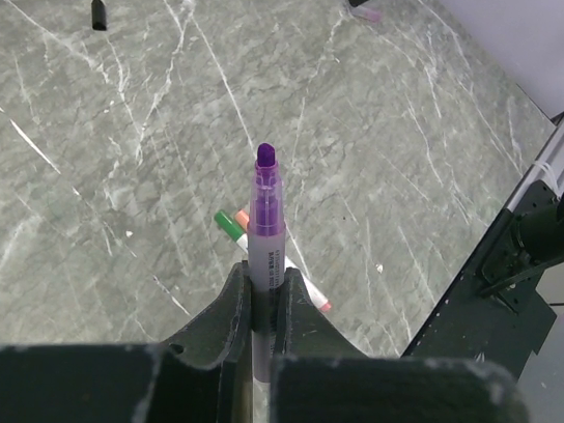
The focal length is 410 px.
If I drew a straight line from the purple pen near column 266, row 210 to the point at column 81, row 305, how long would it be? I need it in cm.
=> About 26.1 centimeters apart.
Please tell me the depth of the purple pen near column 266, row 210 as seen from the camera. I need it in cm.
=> That's 11.1 centimeters.
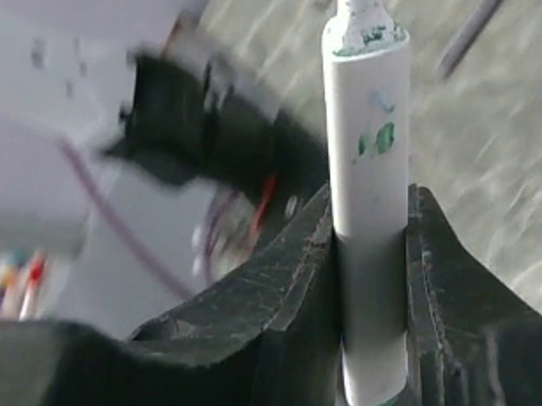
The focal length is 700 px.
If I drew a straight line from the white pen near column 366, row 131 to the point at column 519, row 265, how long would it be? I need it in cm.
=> About 31.2 centimeters apart.
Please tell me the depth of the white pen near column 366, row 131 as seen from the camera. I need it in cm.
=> That's 10.4 centimeters.
